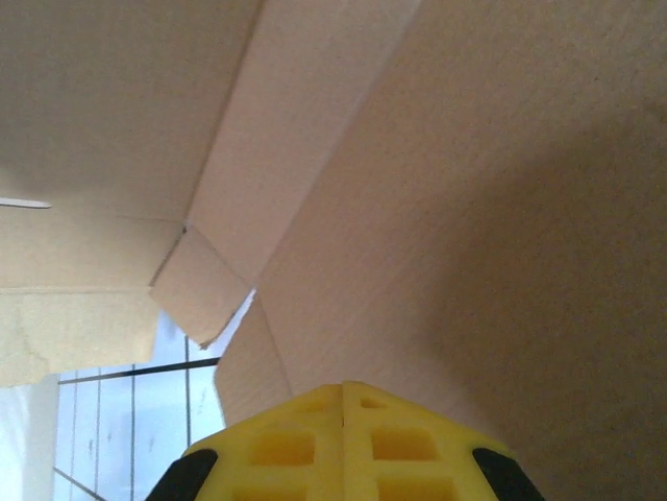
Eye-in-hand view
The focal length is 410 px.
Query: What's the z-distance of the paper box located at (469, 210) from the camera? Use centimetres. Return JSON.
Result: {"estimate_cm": 11.1}
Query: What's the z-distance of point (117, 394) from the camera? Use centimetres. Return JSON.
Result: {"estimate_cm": 33.9}
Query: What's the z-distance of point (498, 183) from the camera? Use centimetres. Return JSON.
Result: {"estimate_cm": 10.6}
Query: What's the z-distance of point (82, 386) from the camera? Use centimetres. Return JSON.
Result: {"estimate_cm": 43.1}
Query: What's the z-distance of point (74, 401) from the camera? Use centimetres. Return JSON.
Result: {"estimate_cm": 45.3}
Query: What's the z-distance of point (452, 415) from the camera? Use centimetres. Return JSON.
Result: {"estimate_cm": 11.1}
